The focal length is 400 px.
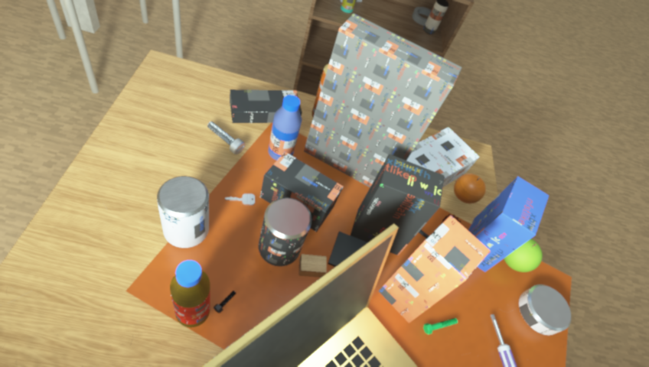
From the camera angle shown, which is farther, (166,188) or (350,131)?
(350,131)

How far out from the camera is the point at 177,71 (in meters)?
0.903

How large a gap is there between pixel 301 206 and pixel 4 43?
1857 mm

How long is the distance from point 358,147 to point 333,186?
101 millimetres

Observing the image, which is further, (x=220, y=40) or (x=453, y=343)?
(x=220, y=40)

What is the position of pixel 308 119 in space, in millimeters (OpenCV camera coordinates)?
(-37, -144, 909)

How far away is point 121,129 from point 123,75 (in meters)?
1.197

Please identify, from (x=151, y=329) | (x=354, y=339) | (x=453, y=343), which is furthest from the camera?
(x=453, y=343)

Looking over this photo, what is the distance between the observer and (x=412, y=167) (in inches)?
25.71

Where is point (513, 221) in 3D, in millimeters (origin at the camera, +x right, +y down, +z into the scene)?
(312, 62, 666)

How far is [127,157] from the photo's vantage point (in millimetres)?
749

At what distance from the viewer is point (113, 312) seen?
1.950ft

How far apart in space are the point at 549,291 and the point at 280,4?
2.174 metres

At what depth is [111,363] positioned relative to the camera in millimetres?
557

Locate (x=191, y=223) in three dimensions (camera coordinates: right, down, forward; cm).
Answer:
(-20.1, 6.1, 61.3)

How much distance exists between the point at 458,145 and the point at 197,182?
558 millimetres

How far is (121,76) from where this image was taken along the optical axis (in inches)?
70.65

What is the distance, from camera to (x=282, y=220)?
619mm

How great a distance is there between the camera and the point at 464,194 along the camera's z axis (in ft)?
2.740

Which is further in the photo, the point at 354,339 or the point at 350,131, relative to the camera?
the point at 350,131

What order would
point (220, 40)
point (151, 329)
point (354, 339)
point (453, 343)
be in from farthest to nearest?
point (220, 40) → point (453, 343) → point (354, 339) → point (151, 329)

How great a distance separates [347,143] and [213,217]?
0.284 metres

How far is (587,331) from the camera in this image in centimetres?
158.2
